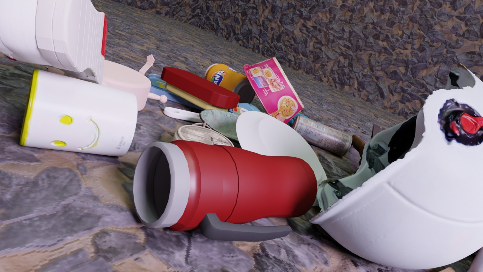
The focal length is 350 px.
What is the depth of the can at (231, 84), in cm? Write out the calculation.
Opposite edges: (208, 66), (254, 97)
True size across the view ≈ 14.5 cm
Apparent size = √((254 - 208)² + (97 - 66)²) = 55 px
Distance from the camera = focal length · true size / apparent size = 350 · 14.5 / 55 = 92.3 cm
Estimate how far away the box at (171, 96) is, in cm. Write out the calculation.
Opposite edges: (151, 73), (201, 110)
True size across the view ≈ 14.1 cm
Apparent size = √((201 - 151)² + (110 - 73)²) = 62 px
Distance from the camera = focal length · true size / apparent size = 350 · 14.1 / 62 = 79.6 cm
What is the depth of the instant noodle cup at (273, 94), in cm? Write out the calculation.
Opposite edges: (255, 63), (289, 121)
True size across the view ≈ 15.7 cm
Apparent size = √((289 - 255)² + (121 - 63)²) = 67 px
Distance from the camera = focal length · true size / apparent size = 350 · 15.7 / 67 = 82.0 cm
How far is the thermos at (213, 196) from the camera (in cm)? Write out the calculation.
Opposite edges: (134, 173), (313, 202)
True size across the view ≈ 19.2 cm
Apparent size = √((313 - 134)² + (202 - 173)²) = 181 px
Distance from the camera = focal length · true size / apparent size = 350 · 19.2 / 181 = 37.1 cm
